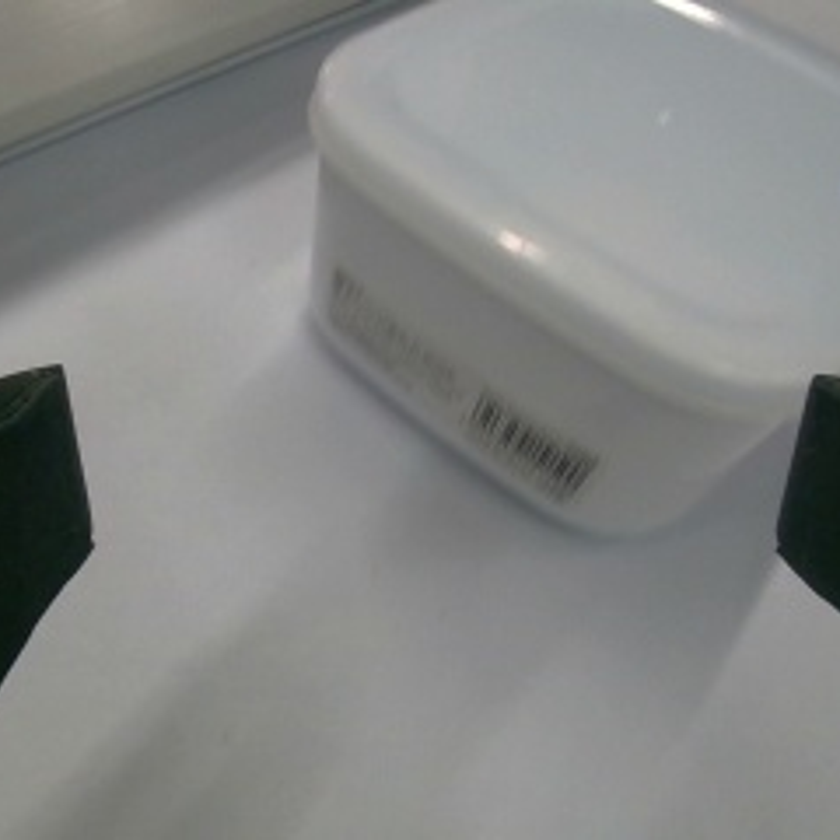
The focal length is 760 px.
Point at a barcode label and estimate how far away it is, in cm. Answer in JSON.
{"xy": [537, 453], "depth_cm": 16.0}
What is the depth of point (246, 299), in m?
0.20
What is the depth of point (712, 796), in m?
0.14
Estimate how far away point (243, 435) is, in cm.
17.1
